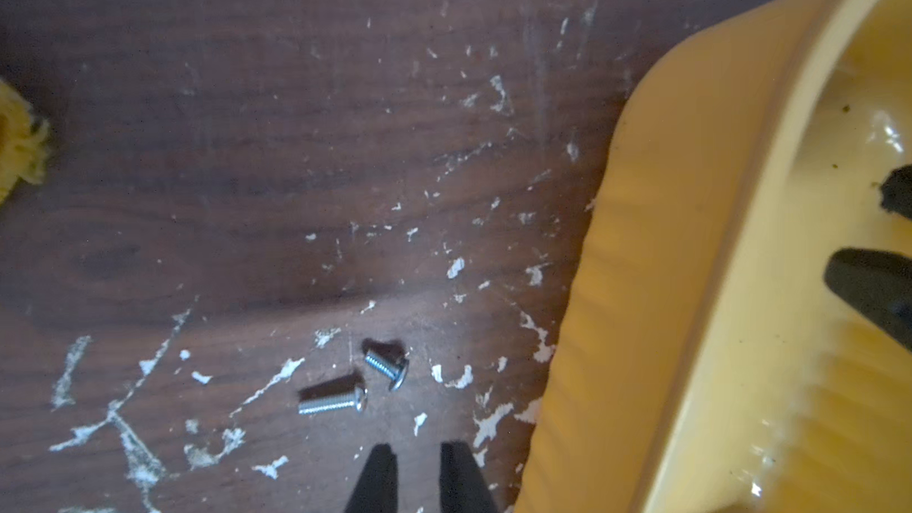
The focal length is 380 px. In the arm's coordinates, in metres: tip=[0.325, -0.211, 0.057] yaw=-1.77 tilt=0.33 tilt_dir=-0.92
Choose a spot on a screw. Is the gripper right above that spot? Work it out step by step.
Screw: at (354, 399)
Spot straight below the gripper: (390, 382)
Offset right in the picture ≈ -0.012 m
Offset up in the picture ≈ -0.010 m
Picture right, in the arm's axes = (cos(yaw), sin(yaw)) = (cos(-1.77), sin(-1.77)) = (-0.198, -0.980)
Picture up, in the arm's axes = (-sin(yaw), cos(yaw)) = (0.980, -0.198)
Move = offset right · picture right + offset up · picture up = -0.012 · (-0.198, -0.980) + (-0.010) · (0.980, -0.198) = (-0.007, 0.014) m
New position = tip + move = (0.325, -0.211) + (-0.007, 0.014) = (0.318, -0.197) m
Distance to move = √((-0.007)² + 0.014²) = 0.016 m
Lined up (within 0.02 m)? 0.016 < 0.02, so yes
